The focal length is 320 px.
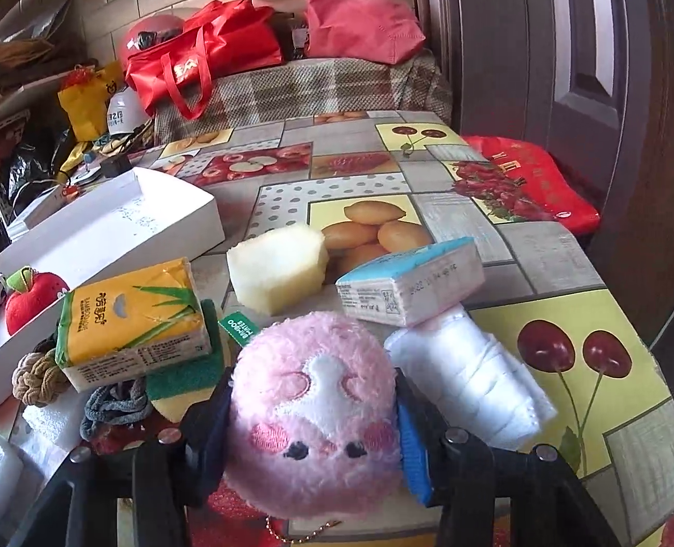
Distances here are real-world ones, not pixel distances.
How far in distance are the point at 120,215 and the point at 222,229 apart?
202 mm

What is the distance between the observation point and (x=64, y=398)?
0.120m

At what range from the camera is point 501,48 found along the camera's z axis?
1.711ft

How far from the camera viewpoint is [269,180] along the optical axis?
36.2 cm

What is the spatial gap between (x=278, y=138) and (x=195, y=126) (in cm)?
35.4

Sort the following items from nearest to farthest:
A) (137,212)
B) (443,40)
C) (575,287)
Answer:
(575,287) → (137,212) → (443,40)

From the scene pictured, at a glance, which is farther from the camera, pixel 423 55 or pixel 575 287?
pixel 423 55

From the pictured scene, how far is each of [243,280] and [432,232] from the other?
0.493 ft

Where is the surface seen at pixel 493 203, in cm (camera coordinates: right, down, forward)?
(15.1, -6.8, 27.6)

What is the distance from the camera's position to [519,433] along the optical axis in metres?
0.089

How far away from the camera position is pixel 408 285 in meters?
0.127

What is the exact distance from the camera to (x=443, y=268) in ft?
0.433

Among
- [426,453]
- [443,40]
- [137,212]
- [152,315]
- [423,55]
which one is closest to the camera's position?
[426,453]

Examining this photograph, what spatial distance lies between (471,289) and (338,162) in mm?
291

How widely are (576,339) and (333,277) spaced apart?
0.555 feet

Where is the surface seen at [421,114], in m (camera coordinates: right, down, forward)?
(0.164, -0.301, 0.538)

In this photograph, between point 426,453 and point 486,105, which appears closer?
point 426,453

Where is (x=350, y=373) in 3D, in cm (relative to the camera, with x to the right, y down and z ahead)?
(0.4, 3.0, 9.3)

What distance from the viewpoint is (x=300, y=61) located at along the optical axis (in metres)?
0.640

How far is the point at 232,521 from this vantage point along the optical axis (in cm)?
10.0

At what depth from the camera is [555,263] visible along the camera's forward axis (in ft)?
0.670

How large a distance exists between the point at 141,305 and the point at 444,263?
0.438 feet

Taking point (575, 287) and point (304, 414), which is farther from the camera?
point (575, 287)
